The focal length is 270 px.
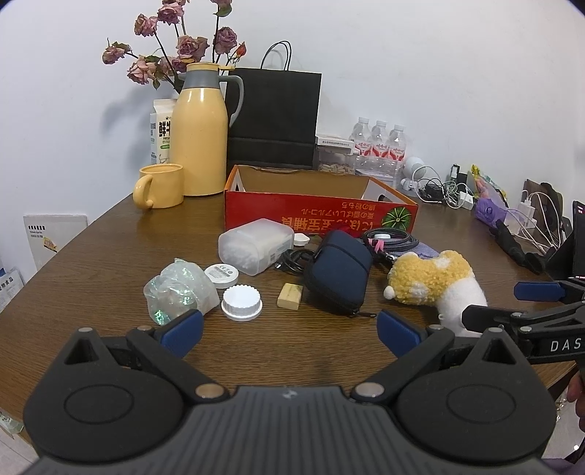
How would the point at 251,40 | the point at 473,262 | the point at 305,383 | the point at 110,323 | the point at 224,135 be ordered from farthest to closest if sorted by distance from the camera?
the point at 251,40 → the point at 224,135 → the point at 473,262 → the point at 110,323 → the point at 305,383

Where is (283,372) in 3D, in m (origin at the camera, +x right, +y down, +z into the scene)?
(-0.006, 0.104, 0.204)

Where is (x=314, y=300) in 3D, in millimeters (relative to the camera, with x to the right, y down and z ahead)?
(26, 62, 295)

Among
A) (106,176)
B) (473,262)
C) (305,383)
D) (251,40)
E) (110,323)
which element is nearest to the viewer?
(305,383)

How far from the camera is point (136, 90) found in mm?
682

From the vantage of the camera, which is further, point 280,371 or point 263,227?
point 263,227

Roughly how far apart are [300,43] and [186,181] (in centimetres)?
55.6

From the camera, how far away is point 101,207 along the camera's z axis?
83.4 cm

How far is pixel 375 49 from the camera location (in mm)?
694

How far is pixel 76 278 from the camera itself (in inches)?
10.69

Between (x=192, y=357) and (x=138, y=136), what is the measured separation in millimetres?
822

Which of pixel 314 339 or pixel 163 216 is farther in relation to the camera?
pixel 163 216

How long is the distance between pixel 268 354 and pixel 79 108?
103.8cm

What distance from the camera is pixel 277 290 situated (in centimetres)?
30.7

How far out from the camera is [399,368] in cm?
6.9

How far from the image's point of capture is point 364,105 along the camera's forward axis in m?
0.780

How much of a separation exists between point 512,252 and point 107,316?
72.9cm

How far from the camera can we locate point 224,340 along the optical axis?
0.753 feet

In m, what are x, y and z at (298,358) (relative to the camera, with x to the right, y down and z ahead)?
(0.007, 0.098, 0.220)

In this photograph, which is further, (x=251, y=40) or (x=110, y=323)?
(x=251, y=40)

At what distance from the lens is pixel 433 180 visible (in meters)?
0.882

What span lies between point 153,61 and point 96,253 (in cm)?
54.1

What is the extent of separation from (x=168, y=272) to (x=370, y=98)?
0.825m
